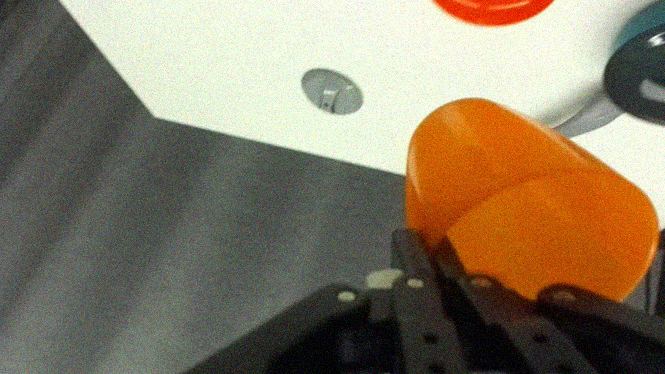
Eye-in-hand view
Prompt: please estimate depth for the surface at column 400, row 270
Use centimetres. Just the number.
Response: 14.3

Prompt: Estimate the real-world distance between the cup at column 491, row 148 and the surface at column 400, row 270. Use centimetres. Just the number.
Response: 5.2

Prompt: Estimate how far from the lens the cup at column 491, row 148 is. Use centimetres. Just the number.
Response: 16.2

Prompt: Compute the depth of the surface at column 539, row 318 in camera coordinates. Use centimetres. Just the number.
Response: 10.6

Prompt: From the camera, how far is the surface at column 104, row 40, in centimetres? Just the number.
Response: 64.1

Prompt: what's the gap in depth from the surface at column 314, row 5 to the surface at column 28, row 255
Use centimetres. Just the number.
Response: 75.2

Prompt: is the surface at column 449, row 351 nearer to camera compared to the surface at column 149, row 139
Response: yes

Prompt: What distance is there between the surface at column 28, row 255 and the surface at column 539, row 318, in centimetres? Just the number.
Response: 136.0

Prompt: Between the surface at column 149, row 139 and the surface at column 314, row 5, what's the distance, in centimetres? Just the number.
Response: 95.0

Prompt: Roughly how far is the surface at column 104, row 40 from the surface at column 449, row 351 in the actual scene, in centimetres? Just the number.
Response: 66.9

